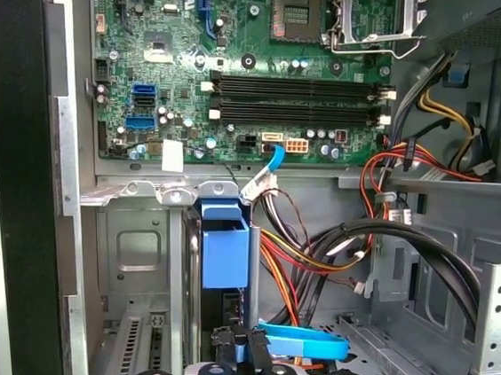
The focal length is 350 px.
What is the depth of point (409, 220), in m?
0.27
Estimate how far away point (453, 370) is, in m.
0.23
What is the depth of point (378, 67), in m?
0.29
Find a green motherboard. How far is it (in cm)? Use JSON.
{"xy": [213, 75], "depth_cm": 25.9}
